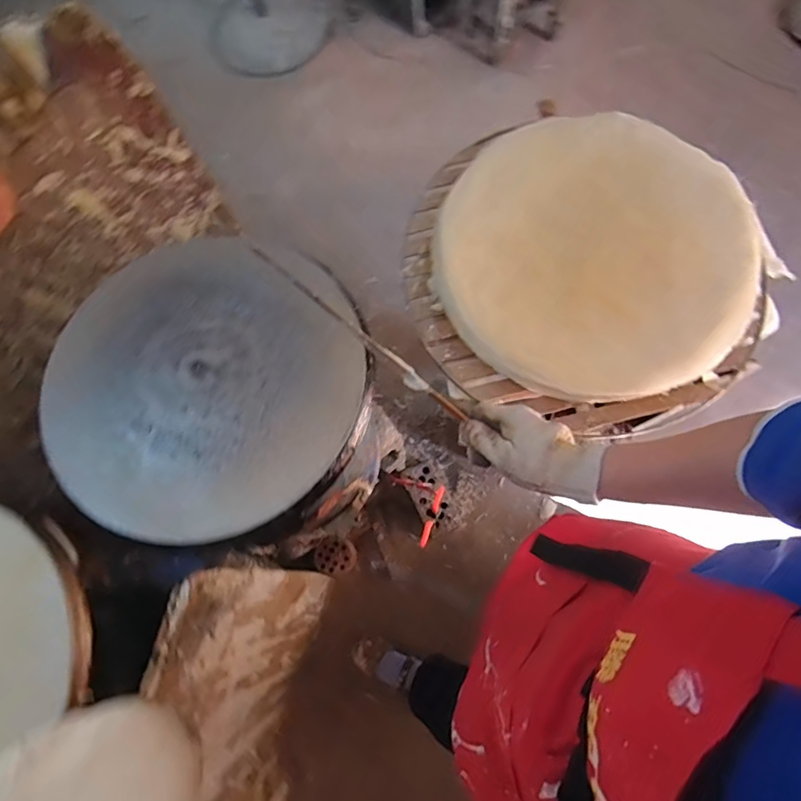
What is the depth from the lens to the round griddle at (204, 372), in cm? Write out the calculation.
Edges: (39, 396), (367, 394)
True span across the view ≈ 38.8 cm
Apparent span = √((367 - 39)² + (396 - 394)²) = 328 px
Focal length ≈ 500 px
Distance from the camera = focal length · true span / apparent span = 500 · 38.8 / 328 = 59.1 cm
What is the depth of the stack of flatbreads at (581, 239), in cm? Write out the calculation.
Edges: (431, 254), (772, 254)
True span across the view ≈ 43.2 cm
Apparent span = 772 - 431 = 341 px
Distance from the camera = focal length · true span / apparent span = 500 · 43.2 / 341 = 63.3 cm
